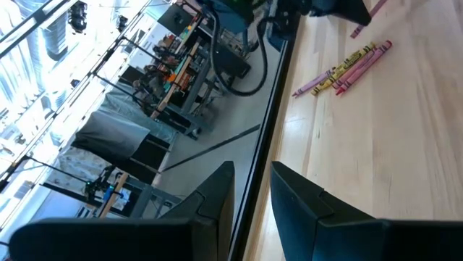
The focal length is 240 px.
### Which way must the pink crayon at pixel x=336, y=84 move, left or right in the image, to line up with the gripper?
left

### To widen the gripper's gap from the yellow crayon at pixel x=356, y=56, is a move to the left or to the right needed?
left

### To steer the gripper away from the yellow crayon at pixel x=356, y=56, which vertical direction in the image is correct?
down

